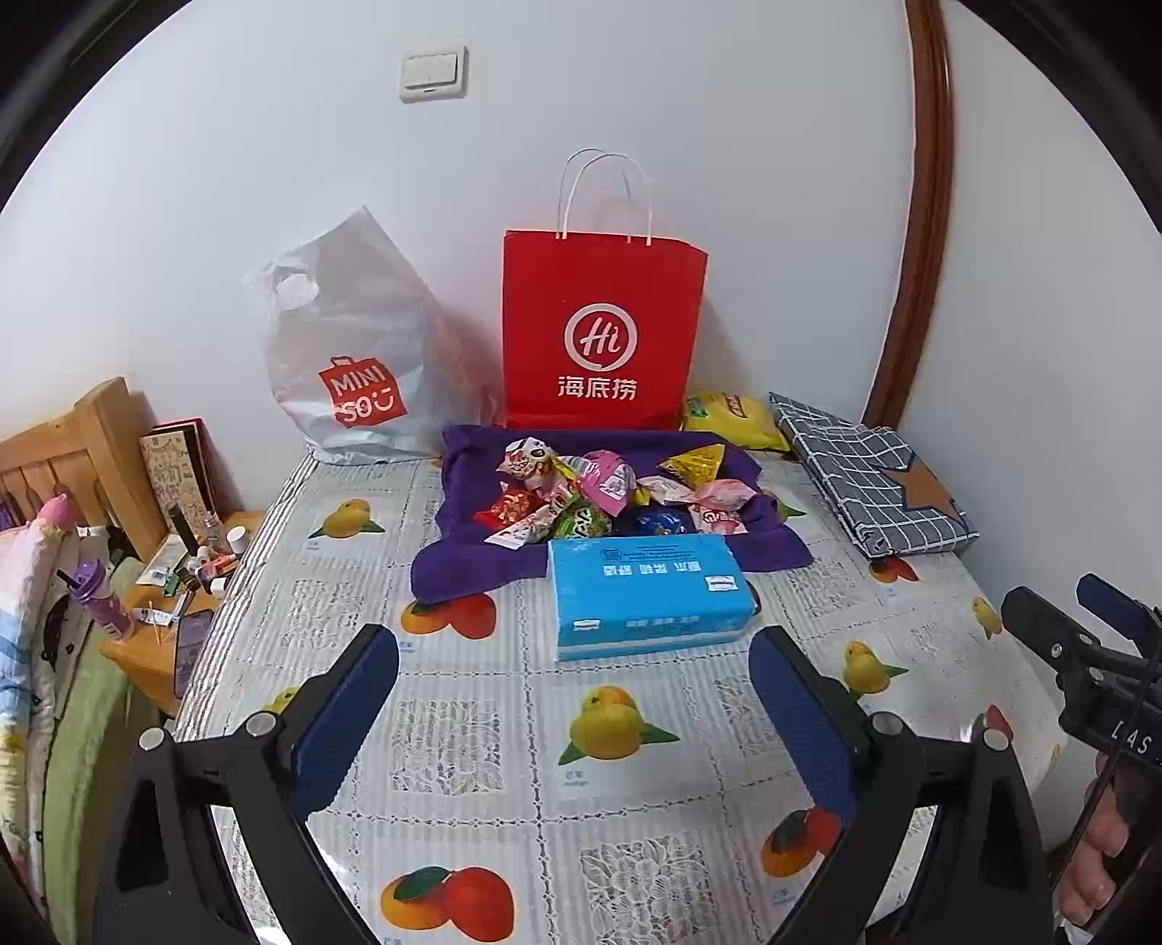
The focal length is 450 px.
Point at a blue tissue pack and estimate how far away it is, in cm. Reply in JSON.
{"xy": [659, 592], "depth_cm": 32.4}
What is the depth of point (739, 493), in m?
0.455
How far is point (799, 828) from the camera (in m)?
0.221
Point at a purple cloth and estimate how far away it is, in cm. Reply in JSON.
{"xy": [457, 565], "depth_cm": 37.0}
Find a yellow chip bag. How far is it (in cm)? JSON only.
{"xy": [740, 421], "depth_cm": 61.0}
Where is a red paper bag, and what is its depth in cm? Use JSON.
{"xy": [599, 310], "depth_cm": 47.3}
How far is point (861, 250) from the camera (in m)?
0.545
